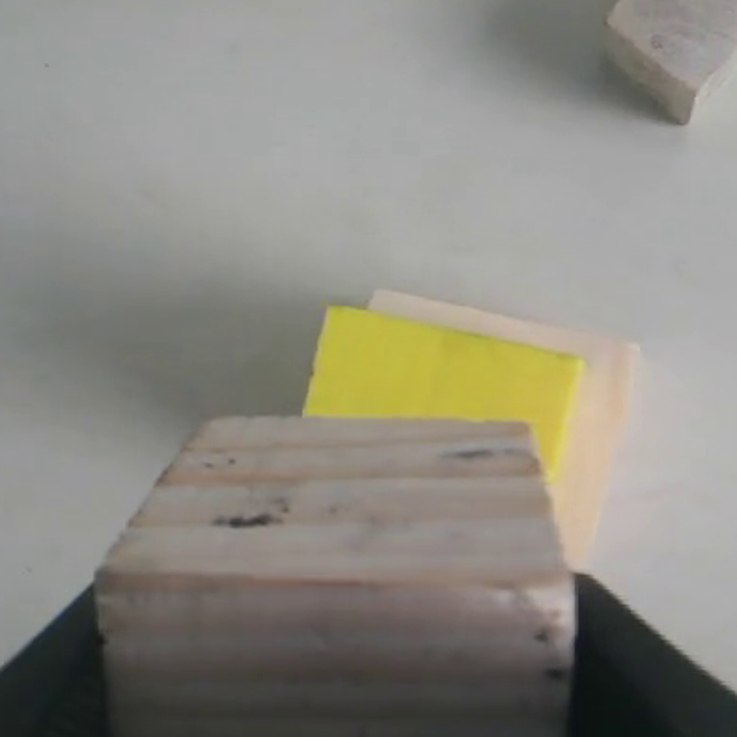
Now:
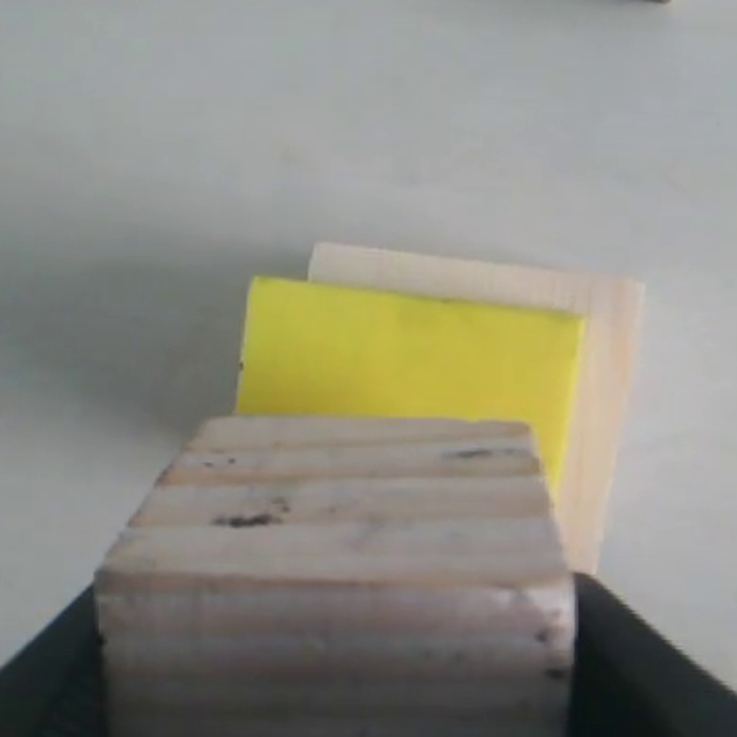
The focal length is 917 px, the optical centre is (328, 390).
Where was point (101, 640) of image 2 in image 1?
on the gripper
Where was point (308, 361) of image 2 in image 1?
[368, 373]
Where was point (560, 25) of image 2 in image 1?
[593, 132]
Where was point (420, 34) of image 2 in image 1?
[476, 129]
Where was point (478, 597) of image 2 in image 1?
moved
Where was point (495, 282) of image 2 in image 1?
[518, 333]
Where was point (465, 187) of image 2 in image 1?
[502, 257]
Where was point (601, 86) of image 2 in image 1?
[624, 185]
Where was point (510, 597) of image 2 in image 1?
moved
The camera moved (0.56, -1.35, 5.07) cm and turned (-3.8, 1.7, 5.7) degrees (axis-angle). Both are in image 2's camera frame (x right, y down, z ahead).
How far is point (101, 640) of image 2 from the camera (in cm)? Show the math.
Match in image 1: it moves with the camera, so can't triangulate
Estimated depth ≈ 9.3 cm
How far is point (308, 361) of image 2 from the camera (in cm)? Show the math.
Match in image 1: (368, 373)
Lens distortion: small
With the camera's turn undone = (368, 373) rotated by (3.8, -1.7, -5.7) degrees = (336, 310)
Shift in y = 310 - 361 = -51 px
Pixels from centre = 310 - 390 = -80 px
Depth = (focal length * move down - pixels from centre * move ahead) / shift = (917 * (-1.35) - (-80) * 5.07) / (-51) = (-1237.95 - (-405.6)) / (-51) = -832.35 / (-51) = 16.3 cm
